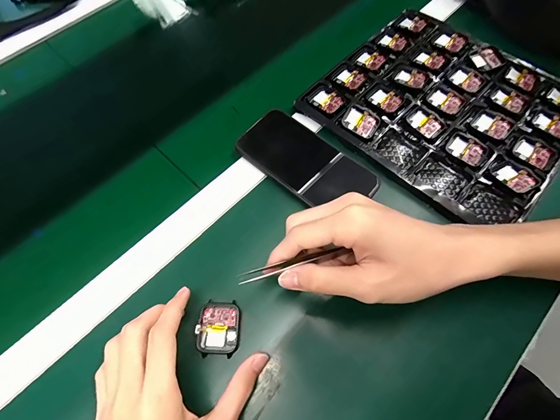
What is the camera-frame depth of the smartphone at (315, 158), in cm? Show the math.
Opposite edges: (259, 119), (371, 197)
Actual size across the line of sight ≈ 15.6 cm
Apparent size = √((371 - 259)² + (197 - 119)²) = 136 px
Focal length ≈ 310 px
Depth = focal length × actual size / apparent size = 310 × 15.6 / 136 = 35.6 cm
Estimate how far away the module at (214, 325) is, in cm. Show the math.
Opposite edges: (217, 302), (217, 354)
Actual size across the line of sight ≈ 4.8 cm
Apparent size = 354 - 302 = 52 px
Depth = focal length × actual size / apparent size = 310 × 4.8 / 52 = 28.6 cm
